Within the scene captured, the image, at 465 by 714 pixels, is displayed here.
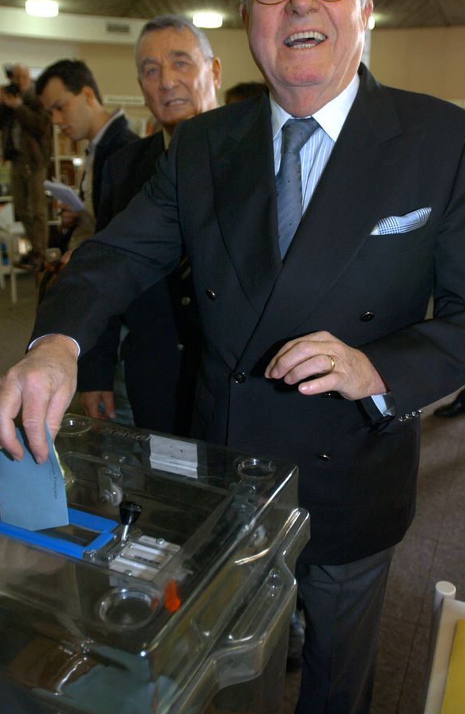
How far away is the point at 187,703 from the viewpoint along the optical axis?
1.79ft

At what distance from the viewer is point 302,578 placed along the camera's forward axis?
124 cm

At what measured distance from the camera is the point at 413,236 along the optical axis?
1.01 metres

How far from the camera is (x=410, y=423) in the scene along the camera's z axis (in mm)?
1170

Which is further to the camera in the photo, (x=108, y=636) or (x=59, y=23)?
(x=59, y=23)

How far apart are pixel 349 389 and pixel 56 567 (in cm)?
44

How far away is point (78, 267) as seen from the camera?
111cm

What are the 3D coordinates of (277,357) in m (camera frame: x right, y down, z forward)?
(0.06, 0.00, 0.80)

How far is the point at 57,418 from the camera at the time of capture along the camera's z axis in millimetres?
755

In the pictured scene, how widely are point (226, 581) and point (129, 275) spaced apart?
674 millimetres

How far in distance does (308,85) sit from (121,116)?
4.68 feet

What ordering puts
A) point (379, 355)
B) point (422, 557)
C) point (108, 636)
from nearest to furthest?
1. point (108, 636)
2. point (379, 355)
3. point (422, 557)

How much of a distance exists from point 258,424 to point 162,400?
0.78m

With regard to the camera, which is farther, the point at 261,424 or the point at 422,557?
the point at 422,557

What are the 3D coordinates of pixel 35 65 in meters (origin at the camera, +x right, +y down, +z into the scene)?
(-3.02, -4.47, 9.38)

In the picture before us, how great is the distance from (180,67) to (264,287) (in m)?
1.12

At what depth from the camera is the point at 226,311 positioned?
110 cm

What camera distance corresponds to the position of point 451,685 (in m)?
0.78

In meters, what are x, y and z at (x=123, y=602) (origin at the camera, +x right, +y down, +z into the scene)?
(-0.10, 0.23, 0.58)

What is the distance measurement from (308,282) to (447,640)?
1.81ft

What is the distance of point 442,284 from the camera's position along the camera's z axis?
1.04 metres

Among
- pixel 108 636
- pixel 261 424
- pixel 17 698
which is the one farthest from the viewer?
pixel 261 424

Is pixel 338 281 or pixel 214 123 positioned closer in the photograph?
pixel 338 281
